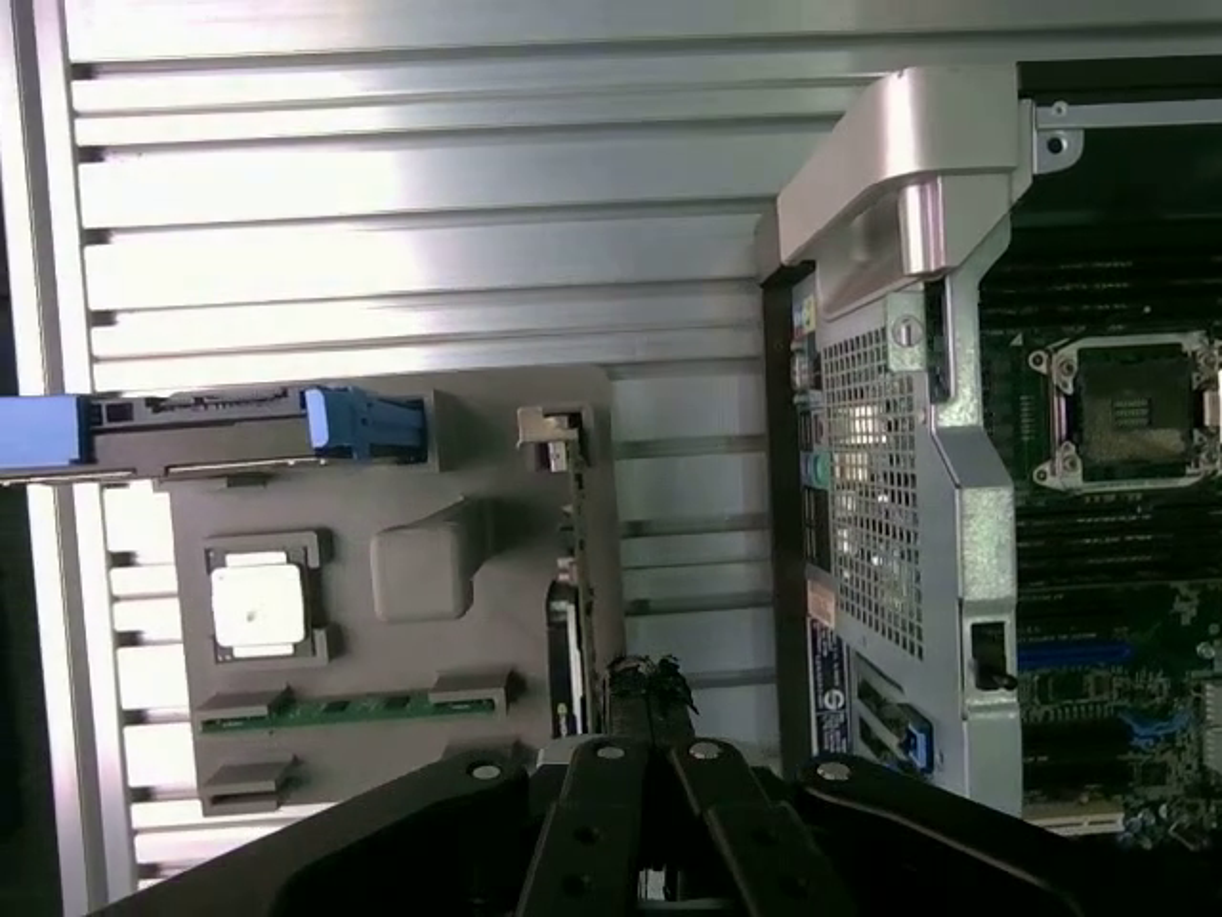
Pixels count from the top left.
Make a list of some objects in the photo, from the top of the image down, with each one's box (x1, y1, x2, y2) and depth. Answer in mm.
silver computer case: [760, 67, 1035, 812], 221 mm
green motherboard: [981, 224, 1222, 850], 361 mm

